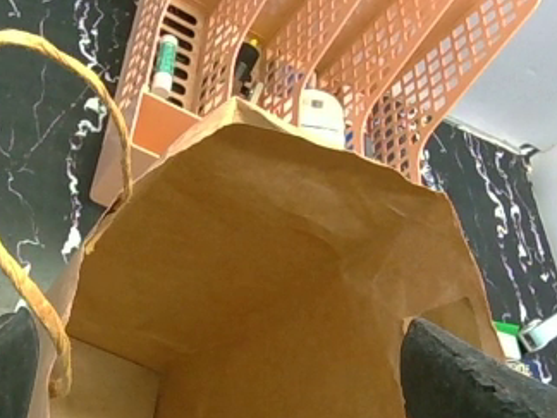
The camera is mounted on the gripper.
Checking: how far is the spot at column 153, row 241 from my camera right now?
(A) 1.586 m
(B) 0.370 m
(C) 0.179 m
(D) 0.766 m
B
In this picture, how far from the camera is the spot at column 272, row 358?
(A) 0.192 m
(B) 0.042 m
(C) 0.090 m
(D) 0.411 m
D
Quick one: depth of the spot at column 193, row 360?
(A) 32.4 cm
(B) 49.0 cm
B
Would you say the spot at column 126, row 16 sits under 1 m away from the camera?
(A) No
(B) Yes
B
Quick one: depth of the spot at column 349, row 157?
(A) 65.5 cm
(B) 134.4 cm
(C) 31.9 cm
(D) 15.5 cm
C
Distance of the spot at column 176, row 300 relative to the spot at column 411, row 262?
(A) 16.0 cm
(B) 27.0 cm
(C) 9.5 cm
A
